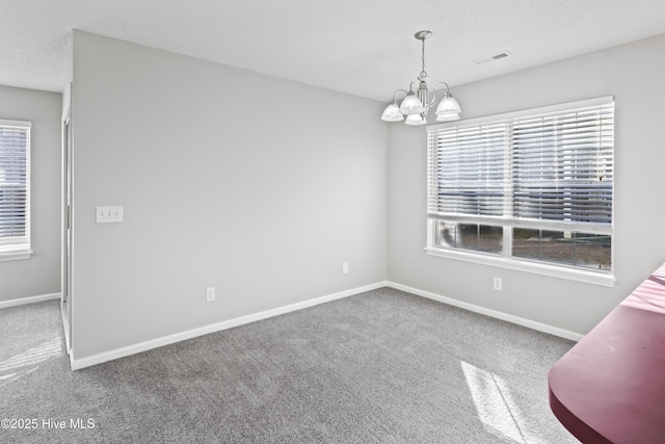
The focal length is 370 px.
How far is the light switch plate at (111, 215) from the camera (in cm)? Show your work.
Edges: (96, 214), (123, 214)
Physical size ≈ 21.8 cm
Size in the image = 123 - 96 = 27 px
Distance from the camera = focal length · physical size / size in the image = 370 · 21.8 / 27 = 298.7 cm
